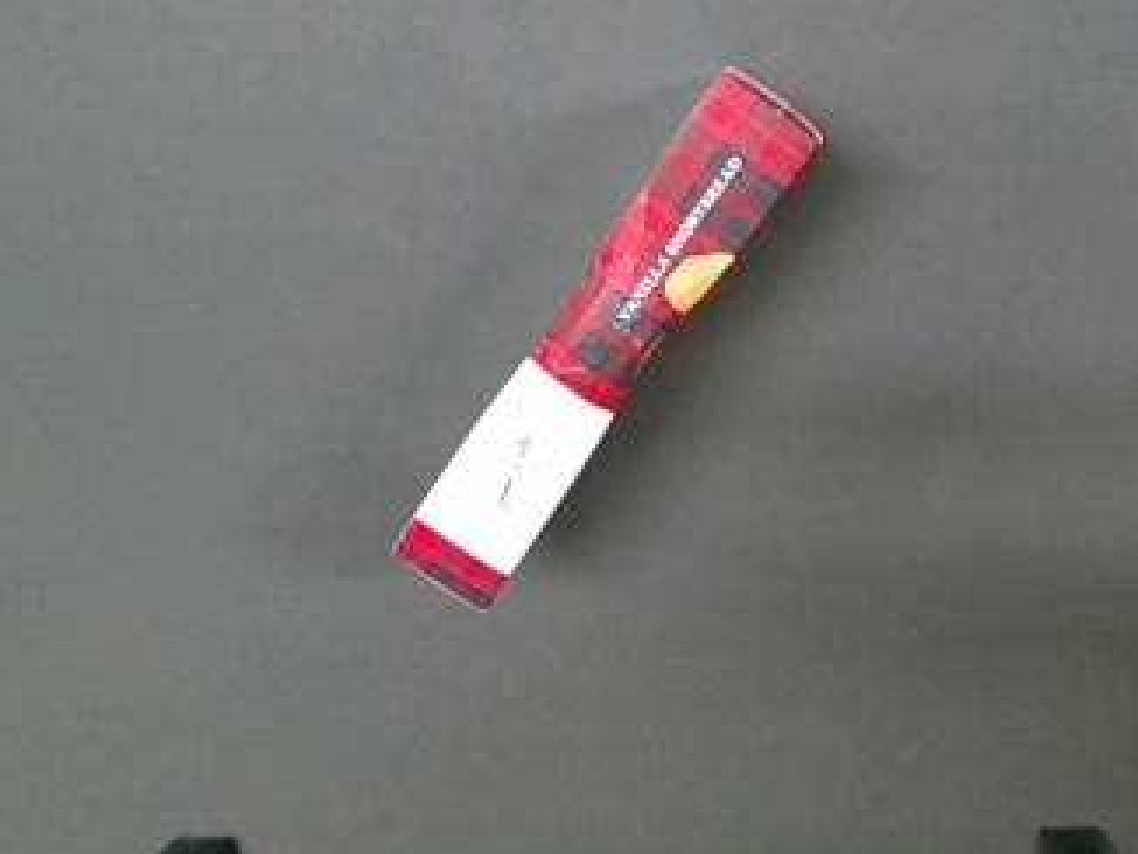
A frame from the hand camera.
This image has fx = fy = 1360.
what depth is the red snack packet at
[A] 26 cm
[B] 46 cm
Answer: B
